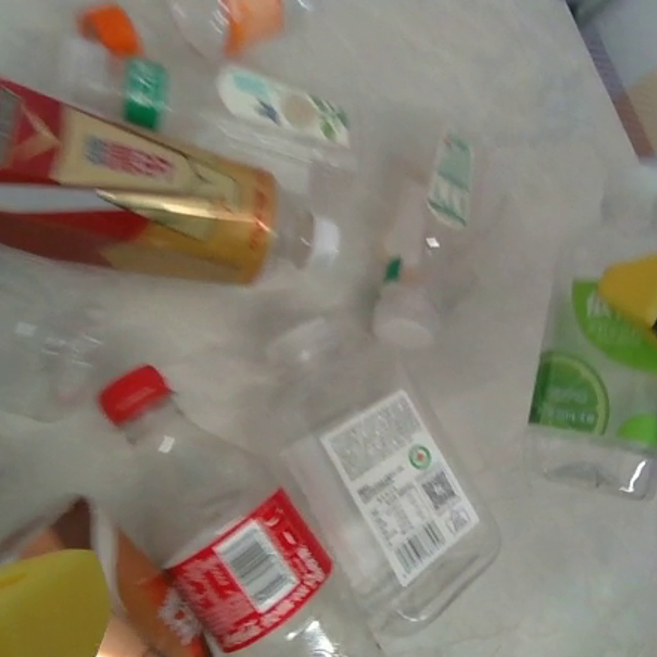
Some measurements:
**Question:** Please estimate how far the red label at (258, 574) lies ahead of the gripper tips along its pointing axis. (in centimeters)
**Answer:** 11.1 cm.

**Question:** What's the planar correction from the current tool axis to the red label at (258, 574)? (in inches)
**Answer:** 2.2 in left; 4.5 in down.

